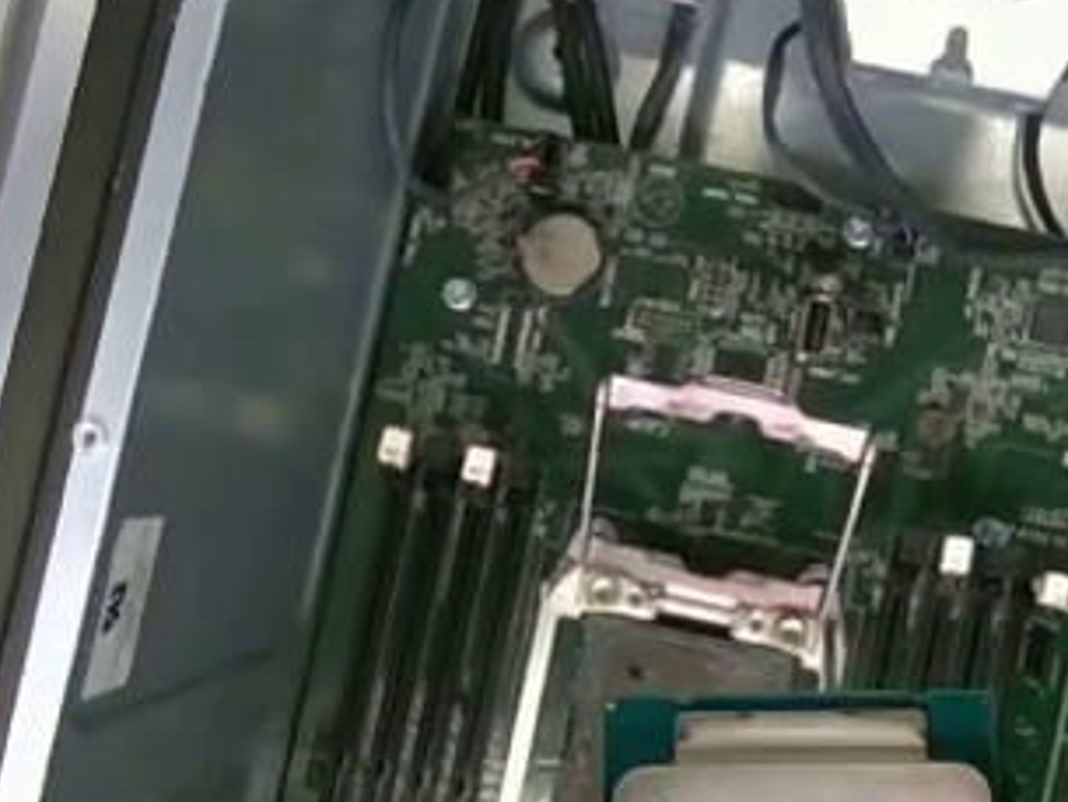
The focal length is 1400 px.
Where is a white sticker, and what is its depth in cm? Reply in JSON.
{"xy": [117, 646], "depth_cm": 23.5}
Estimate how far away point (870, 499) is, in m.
0.343
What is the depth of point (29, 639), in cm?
19.5
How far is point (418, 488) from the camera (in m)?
0.339
